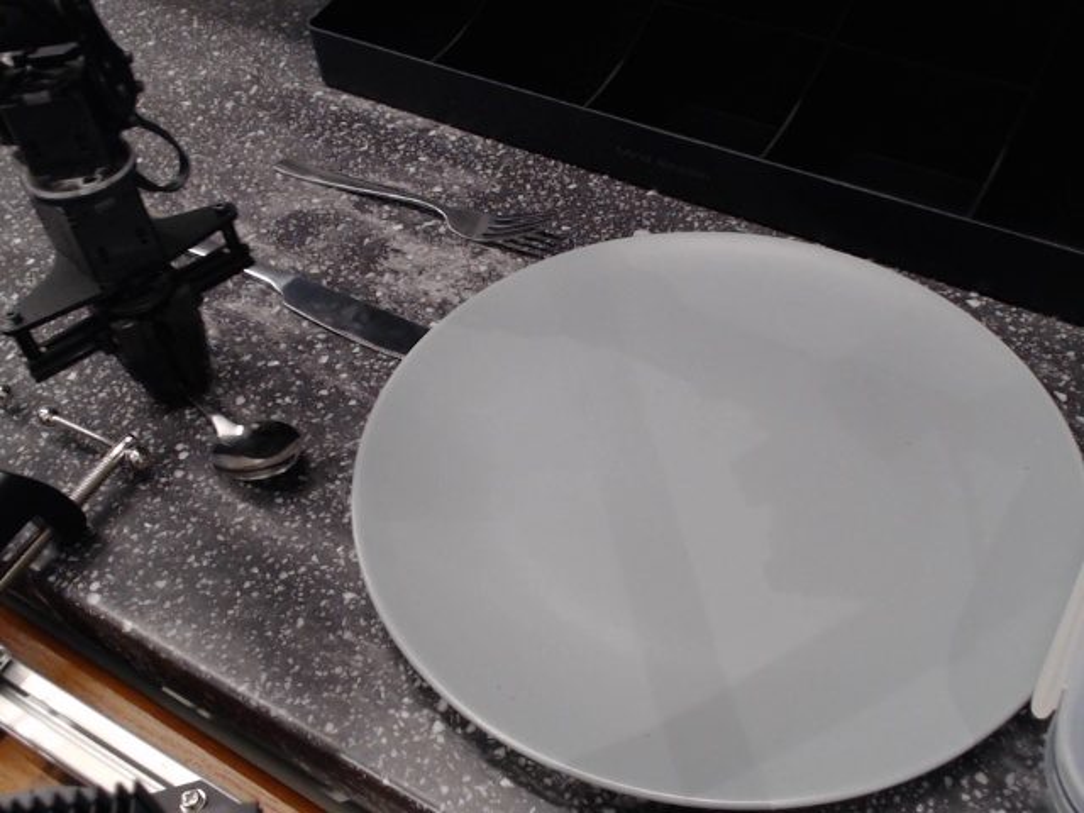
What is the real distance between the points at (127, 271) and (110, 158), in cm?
4.8
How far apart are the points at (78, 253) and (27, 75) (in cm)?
6.6
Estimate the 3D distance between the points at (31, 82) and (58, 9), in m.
0.040
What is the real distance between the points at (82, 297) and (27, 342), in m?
0.027
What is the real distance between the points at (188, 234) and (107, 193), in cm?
5.3
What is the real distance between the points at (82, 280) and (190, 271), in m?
0.044
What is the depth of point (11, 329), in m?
0.386
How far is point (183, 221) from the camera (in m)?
0.426
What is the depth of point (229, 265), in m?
0.441
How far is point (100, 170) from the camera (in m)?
0.366
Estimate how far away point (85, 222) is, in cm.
37.7
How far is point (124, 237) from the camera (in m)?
0.392
